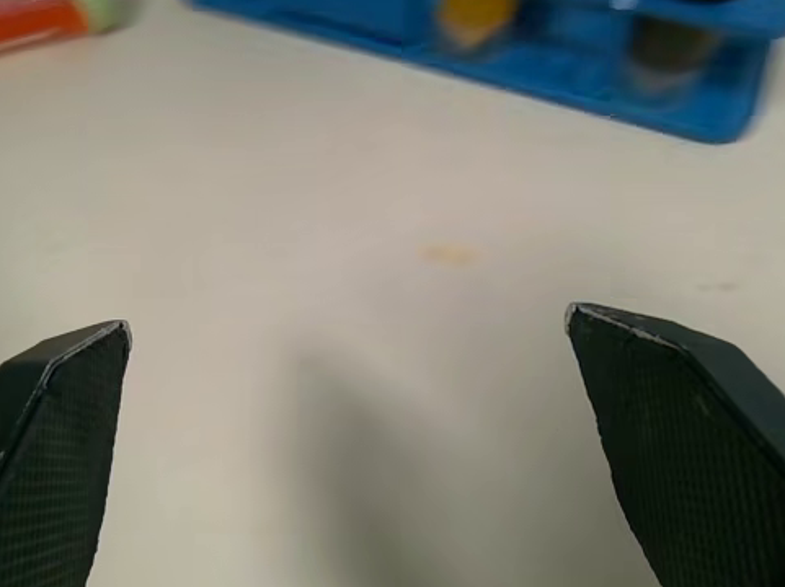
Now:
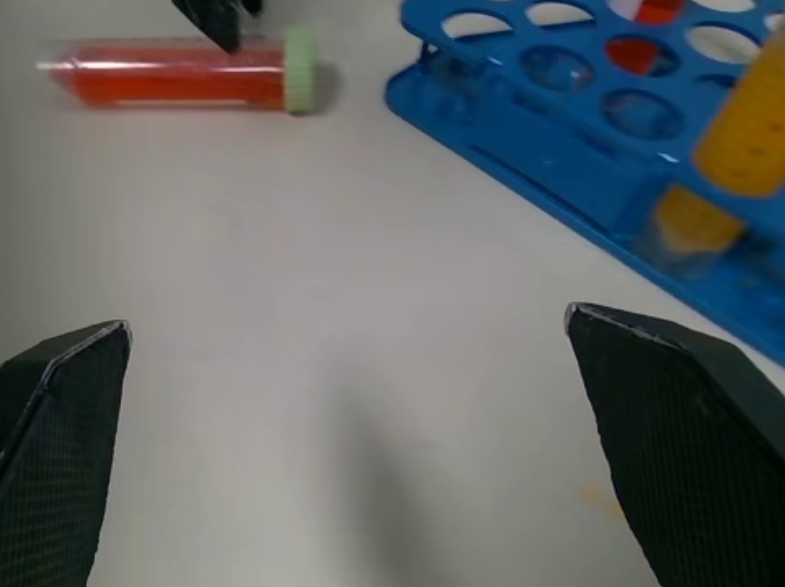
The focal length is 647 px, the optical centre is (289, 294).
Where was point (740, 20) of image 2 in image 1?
out of view
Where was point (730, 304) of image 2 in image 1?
[525, 70]
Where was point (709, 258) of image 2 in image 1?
[497, 37]
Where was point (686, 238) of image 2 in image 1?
[470, 24]
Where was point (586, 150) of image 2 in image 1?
out of view
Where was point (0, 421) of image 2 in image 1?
on the gripper
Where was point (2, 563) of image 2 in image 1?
on the gripper
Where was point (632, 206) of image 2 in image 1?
[416, 10]
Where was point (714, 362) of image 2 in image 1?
on the gripper
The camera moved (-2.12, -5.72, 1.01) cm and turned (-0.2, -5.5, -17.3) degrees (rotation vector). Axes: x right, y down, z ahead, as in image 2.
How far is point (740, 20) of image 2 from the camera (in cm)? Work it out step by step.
Same point in image 1: out of view, so can't triangulate
Depth ≈ 28.4 cm
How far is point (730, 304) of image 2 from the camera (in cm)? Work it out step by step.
Same point in image 1: (525, 70)
Lens distortion: small
With the camera's turn undone = (525, 70) rotated by (0.2, 5.5, 17.3) degrees = (658, 151)
Shift in y = 151 - 304 = -153 px
Pixels from centre = 151 - 294 = -143 px
Depth = (focal length · move down - pixels from centre · move ahead) / shift = (647 · (-5.72) - (-143) · 1.01) / (-153) = (-3700.84 - (-144.43)) / (-153) = -3556.41 / (-153) = 23.2 cm
